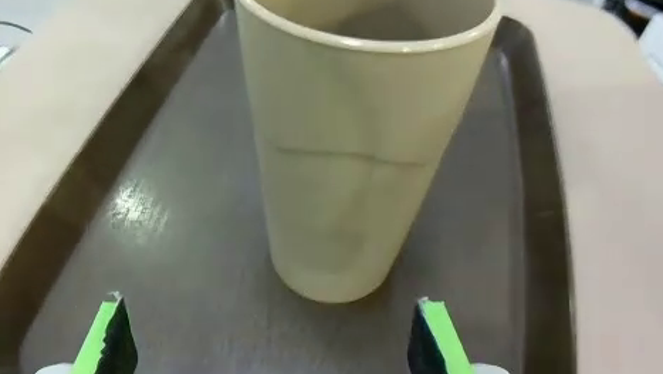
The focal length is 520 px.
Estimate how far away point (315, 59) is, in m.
0.136
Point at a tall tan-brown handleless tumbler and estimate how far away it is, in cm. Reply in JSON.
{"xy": [366, 23], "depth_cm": 20.1}
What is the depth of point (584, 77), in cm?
37.1
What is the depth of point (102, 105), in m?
0.360
